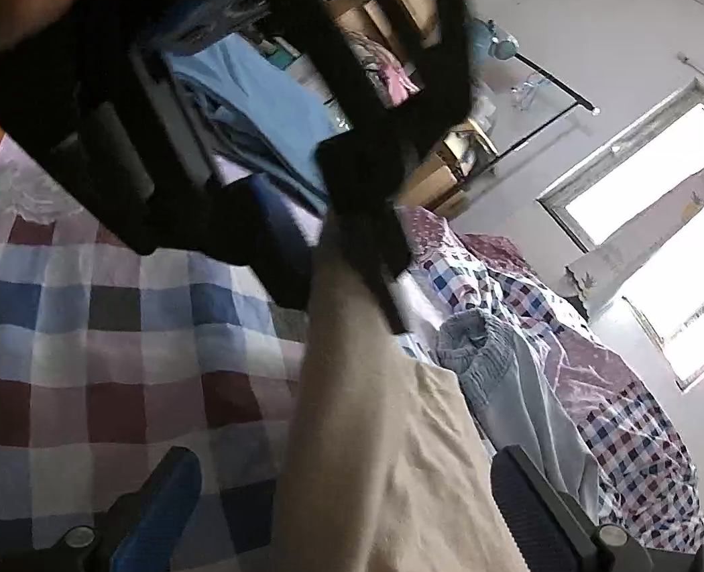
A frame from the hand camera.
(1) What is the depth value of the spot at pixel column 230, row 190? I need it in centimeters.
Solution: about 10.1 centimeters
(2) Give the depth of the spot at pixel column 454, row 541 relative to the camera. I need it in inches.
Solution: about 6.4 inches
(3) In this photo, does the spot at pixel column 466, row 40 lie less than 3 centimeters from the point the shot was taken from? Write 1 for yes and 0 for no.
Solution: 0
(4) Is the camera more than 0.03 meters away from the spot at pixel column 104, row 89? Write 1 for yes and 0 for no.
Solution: 1
